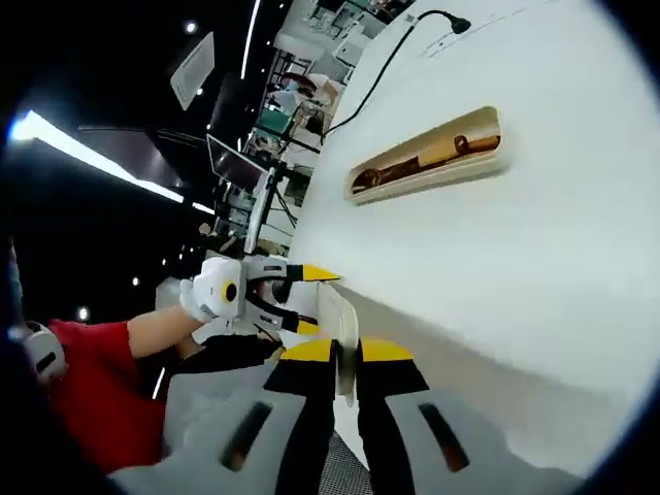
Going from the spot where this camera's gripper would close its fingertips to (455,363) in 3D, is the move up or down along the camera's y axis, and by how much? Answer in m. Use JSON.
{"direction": "down", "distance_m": 0.033}

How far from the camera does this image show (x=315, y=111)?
2081mm

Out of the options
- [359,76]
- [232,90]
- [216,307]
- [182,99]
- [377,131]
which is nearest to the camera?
[216,307]

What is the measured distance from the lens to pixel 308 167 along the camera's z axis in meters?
2.02

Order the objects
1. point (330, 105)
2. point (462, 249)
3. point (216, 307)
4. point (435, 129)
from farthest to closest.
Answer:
point (330, 105), point (216, 307), point (435, 129), point (462, 249)

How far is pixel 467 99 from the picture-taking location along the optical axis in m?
0.17

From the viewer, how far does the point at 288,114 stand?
1631mm

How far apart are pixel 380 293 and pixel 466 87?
0.26 meters

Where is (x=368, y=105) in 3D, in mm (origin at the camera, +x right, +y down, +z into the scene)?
(63, -306, 423)

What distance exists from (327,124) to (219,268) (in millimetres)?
2044

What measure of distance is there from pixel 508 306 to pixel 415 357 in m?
0.09

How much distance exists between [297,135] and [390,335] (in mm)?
2192

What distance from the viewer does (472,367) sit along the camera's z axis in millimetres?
110

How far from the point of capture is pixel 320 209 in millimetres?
487

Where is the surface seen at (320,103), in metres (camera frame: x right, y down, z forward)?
(-0.226, -1.507, 2.046)

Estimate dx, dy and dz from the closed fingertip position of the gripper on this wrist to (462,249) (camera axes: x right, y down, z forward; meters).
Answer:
(0.083, -0.049, 0.023)

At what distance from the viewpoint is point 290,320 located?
0.895ft

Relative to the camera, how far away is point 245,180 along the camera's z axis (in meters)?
0.76

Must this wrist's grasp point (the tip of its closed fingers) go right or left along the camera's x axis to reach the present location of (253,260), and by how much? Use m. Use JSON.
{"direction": "left", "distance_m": 0.131}

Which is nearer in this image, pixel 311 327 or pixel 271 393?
pixel 271 393

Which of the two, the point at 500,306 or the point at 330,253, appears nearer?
the point at 500,306

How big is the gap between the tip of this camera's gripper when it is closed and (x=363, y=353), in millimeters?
38

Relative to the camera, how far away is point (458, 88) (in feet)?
0.60

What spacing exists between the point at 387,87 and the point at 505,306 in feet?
1.45

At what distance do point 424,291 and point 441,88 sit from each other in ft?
0.83

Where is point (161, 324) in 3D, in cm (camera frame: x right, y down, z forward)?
(-38.5, 17.9, 32.3)

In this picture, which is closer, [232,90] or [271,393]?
[271,393]
